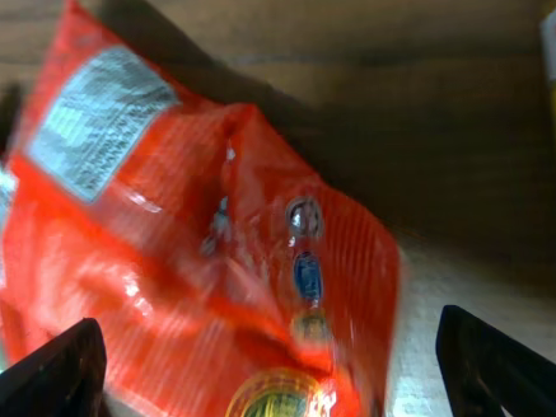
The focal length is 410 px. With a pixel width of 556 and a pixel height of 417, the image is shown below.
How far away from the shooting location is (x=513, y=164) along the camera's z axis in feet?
0.391

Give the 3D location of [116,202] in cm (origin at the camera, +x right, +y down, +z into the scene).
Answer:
(-4.5, -0.2, 11.2)

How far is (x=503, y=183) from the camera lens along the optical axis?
120 millimetres

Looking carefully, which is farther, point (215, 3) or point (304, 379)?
point (215, 3)

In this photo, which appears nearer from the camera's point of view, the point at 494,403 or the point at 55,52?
the point at 494,403

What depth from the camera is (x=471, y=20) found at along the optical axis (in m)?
0.119

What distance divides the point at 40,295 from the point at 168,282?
4.1 centimetres

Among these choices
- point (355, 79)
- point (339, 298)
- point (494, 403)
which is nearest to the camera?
point (494, 403)

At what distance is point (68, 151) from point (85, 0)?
0.256ft

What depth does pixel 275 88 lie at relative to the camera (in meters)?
0.137

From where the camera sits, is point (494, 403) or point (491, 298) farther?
point (491, 298)

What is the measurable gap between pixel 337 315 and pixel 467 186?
55 millimetres

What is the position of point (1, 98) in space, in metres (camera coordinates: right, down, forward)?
(-0.120, -0.048, 0.172)

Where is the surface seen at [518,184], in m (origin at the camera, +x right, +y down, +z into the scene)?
(0.068, -0.007, 0.119)

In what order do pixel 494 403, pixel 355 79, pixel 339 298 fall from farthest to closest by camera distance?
pixel 355 79
pixel 339 298
pixel 494 403

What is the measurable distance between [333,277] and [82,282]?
6.9 cm

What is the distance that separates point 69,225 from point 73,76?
0.045m

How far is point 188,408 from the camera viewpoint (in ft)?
0.360

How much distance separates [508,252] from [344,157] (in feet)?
0.181

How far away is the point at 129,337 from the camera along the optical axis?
0.112 meters

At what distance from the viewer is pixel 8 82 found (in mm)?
170

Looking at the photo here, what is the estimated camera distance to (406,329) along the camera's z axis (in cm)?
13.2

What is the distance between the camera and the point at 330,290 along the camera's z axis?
0.107 metres
